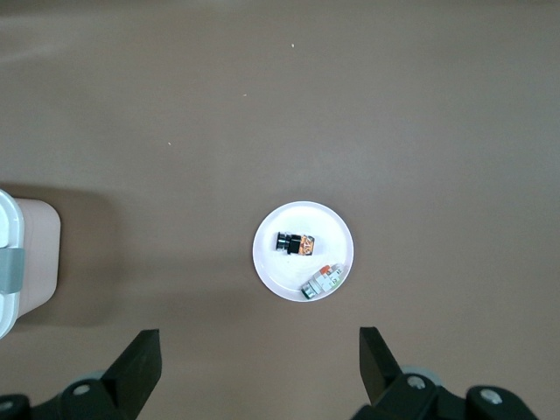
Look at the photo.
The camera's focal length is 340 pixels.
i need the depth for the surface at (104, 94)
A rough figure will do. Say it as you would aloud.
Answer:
Sixty-three centimetres.
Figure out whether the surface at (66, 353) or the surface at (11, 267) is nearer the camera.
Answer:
The surface at (11, 267).
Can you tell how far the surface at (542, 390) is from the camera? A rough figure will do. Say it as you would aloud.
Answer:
Sixty-four centimetres.
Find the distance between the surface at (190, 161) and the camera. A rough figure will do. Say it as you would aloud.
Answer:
Sixty-three centimetres.
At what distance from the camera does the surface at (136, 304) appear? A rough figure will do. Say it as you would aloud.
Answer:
Sixty-four centimetres.
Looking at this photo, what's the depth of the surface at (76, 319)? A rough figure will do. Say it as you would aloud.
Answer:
Sixty-four centimetres.
